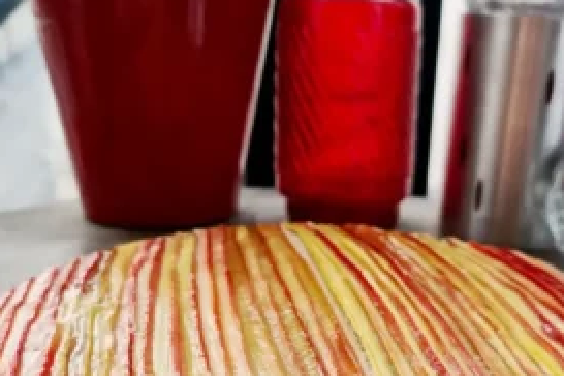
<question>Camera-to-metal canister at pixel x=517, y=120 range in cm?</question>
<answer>56.3</answer>
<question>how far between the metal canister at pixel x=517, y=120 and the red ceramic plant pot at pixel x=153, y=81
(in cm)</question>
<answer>15.3</answer>
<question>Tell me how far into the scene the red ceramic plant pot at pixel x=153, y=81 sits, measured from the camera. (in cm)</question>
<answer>56.4</answer>
